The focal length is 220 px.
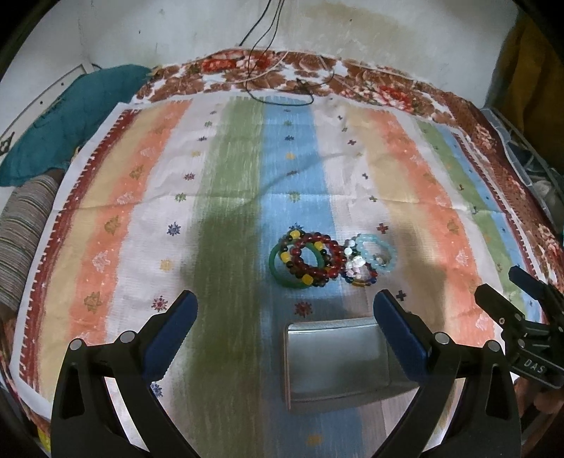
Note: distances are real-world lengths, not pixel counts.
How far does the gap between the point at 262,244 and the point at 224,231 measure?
0.199 feet

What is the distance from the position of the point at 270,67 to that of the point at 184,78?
12.67 inches

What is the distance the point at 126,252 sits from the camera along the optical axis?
0.27 m

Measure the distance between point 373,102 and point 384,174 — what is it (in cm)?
40.3

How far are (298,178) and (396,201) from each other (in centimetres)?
19.0

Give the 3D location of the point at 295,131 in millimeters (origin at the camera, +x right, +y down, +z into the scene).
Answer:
(21, -228, 454)

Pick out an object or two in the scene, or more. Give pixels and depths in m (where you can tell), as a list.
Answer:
- light blue bead bracelet (384, 253)
- open metal tin (338, 359): 0.225 m
- dark red bead bracelet (319, 271)
- green bangle (276, 275)
- floral bedspread (387, 95): 0.629 m
- striped cloth (141, 197): 0.325 m

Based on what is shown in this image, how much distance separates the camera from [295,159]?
0.41 m

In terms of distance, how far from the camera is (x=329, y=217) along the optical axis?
33.5 centimetres

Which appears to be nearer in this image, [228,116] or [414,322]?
[414,322]

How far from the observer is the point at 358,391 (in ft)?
0.67

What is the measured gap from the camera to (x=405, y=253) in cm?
31.2

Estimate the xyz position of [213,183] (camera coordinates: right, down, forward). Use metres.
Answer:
(-0.126, -0.085, 0.354)

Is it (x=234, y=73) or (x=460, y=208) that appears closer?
(x=460, y=208)

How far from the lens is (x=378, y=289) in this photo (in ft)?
0.91

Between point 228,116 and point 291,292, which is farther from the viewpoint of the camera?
point 228,116

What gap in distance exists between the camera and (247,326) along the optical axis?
24.0 cm

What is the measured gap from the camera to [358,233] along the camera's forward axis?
12.67 inches
